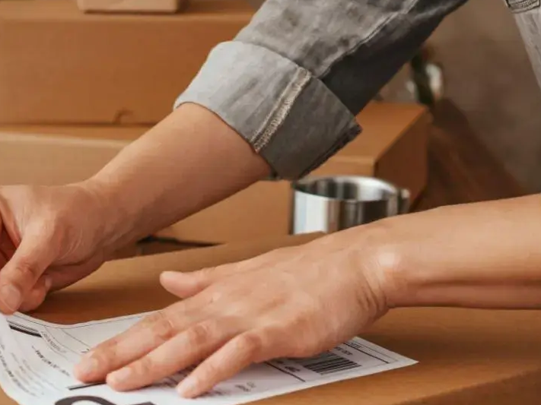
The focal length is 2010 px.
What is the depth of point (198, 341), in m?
1.081
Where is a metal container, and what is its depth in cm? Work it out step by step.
Position in the image: (345, 203)
Edge pixels: (294, 207), (410, 196)
Size in pixels = √((410 - 294)² + (207 - 196)²) = 117 px
Actual size ≈ 8.7 cm
Distance from the camera = focal length · actual size / size in pixels = 2010 · 8.7 / 117 = 149.5 cm
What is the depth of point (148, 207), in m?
1.270
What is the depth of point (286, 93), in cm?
130.6
